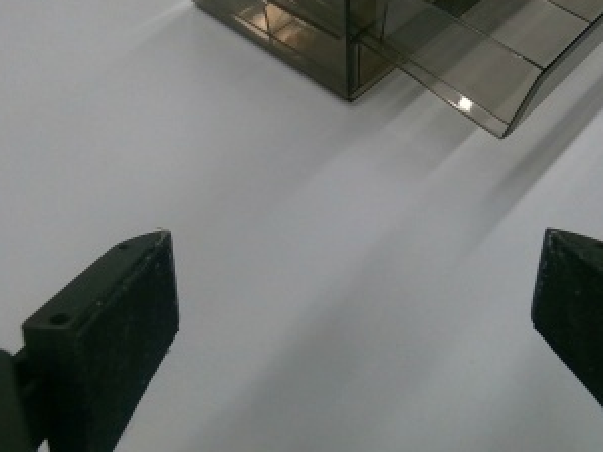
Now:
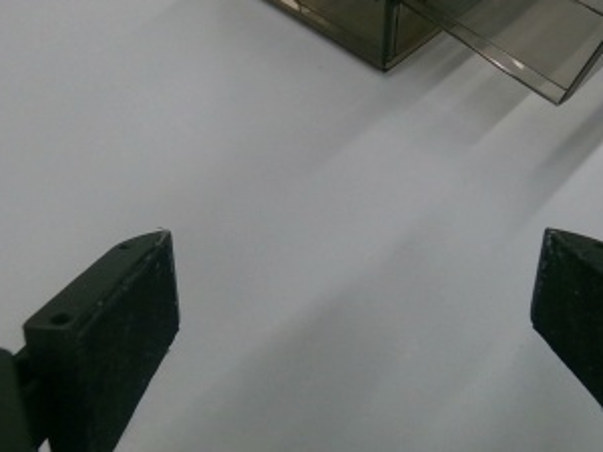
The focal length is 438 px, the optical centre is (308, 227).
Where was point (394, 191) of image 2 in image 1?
[358, 217]
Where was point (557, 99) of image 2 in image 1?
[501, 133]
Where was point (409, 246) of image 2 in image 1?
[371, 268]
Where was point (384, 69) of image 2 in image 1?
[350, 99]
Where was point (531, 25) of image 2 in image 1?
[474, 66]
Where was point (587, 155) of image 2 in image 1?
[536, 179]
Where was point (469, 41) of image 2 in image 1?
[421, 78]
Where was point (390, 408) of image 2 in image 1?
[353, 422]
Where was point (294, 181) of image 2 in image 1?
[265, 208]
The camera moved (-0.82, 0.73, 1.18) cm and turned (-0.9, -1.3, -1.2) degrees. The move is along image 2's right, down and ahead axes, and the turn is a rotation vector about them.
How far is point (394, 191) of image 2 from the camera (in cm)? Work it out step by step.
Match in image 1: (358, 217)
Lens distortion: small
Corrected for the turn = (358, 217) rotated by (0.9, 1.3, 1.2) degrees = (368, 211)
Disparity in x = 368 − 394 = -26 px
Pixels from centre = 368 − 308 = 60 px
Depth = (focal length × move right − pixels from centre × move ahead) ÷ disparity = (438 × (-0.82) − 60 × 1.18) ÷ (-26) = (-359.16 − 70.8) ÷ (-26) = -429.96 ÷ (-26) = 16.5 cm
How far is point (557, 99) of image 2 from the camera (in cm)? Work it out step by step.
Match in image 1: (501, 133)
Lens distortion: small
Corrected for the turn = (501, 133) rotated by (0.9, 1.3, 1.2) degrees = (516, 129)
Disparity in x = 516 − 557 = -41 px
Pixels from centre = 516 − 308 = 208 px
Depth = (focal length × move right − pixels from centre × move ahead) ÷ disparity = (438 × (-0.82) − 208 × 1.18) ÷ (-41) = (-359.16 − 245.44) ÷ (-41) = -604.6 ÷ (-41) = 14.7 cm
